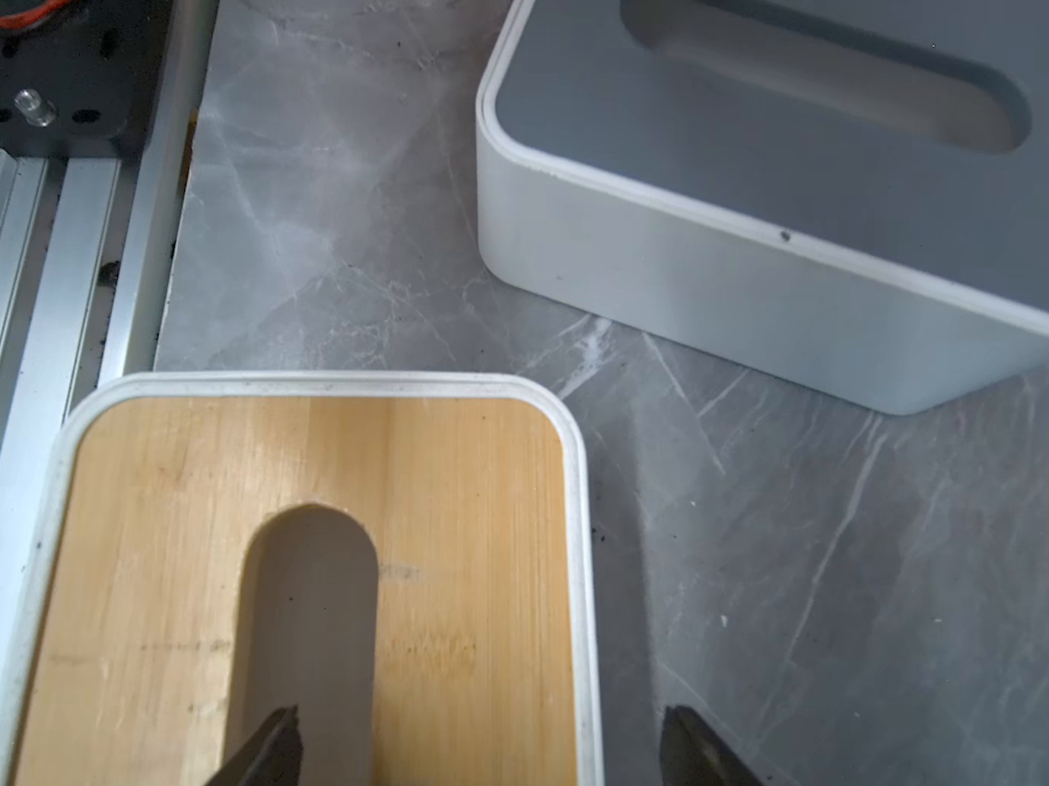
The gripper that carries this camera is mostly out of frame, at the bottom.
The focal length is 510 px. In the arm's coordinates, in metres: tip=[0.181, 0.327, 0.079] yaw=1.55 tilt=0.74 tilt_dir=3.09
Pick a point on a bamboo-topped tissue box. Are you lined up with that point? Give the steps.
Bamboo-topped tissue box: at (462, 553)
Going straight down, the gripper lands at: (483, 721)
Offset right in the picture ≈ -0.005 m
Offset up in the picture ≈ 0.033 m
Picture right, in the arm's axes = (cos(yaw), sin(yaw)) = (cos(1.55), sin(1.55)) = (0.021, 1.000)
Picture up, in the arm's axes = (-sin(yaw), cos(yaw)) = (-1.000, 0.021)
Move = offset right × picture right + offset up × picture up = -0.005 × (0.021, 1.000) + 0.033 × (-1.000, 0.021) = (-0.033, -0.004) m
New position = tip + move = (0.181, 0.327) + (-0.033, -0.004) = (0.148, 0.323) m
Distance to move = √((-0.033)² + (-0.004)²) = 0.033 m
Lined up (within 0.02 m)? 0.033 ≥ 0.02, so no
